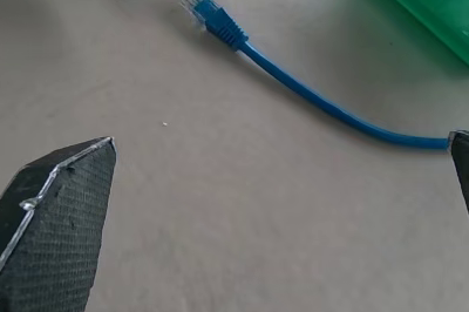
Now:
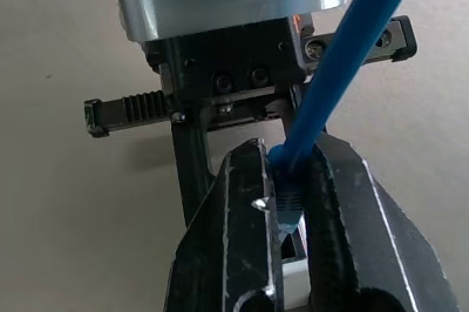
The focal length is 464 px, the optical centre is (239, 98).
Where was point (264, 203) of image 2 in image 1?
on the gripper
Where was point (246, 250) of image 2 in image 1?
on the gripper
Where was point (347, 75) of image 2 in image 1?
on the gripper
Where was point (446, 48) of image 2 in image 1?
out of view
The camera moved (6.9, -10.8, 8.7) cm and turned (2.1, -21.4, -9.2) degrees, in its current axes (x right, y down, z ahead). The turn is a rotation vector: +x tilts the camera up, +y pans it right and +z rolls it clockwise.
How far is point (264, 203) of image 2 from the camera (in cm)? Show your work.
Same point in image 1: it moves with the camera, so can't triangulate
Estimated depth ≈ 6.9 cm
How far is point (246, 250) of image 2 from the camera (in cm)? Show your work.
Same point in image 1: it moves with the camera, so can't triangulate
Estimated depth ≈ 6.2 cm
